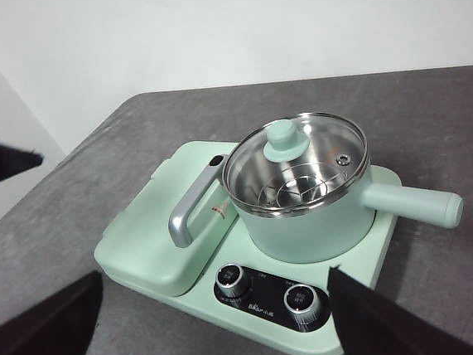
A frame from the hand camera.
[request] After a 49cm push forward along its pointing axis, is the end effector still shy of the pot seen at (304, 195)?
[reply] no
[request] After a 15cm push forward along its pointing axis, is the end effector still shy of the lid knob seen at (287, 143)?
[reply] yes
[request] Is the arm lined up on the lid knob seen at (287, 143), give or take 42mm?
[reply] no
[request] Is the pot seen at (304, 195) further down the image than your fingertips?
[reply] no
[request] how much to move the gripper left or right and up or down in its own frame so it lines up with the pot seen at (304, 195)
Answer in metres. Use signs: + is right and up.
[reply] 0.095, -0.074
